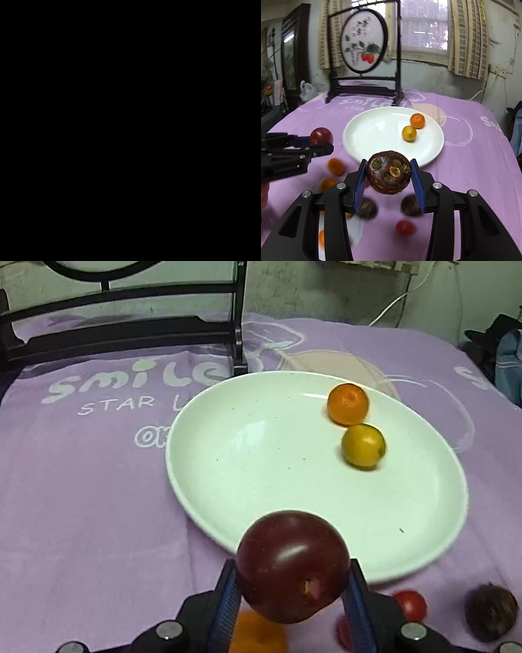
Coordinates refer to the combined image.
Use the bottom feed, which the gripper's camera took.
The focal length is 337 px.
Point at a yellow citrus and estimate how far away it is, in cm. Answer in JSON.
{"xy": [363, 447], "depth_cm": 28.0}
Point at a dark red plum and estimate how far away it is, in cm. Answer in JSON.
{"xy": [292, 567], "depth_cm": 9.6}
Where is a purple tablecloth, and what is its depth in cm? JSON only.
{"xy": [17, 518], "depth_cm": 20.4}
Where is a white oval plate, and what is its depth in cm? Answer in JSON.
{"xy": [246, 458], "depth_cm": 28.9}
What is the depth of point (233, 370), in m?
0.387
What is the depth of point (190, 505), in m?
0.207
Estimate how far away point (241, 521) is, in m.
0.239
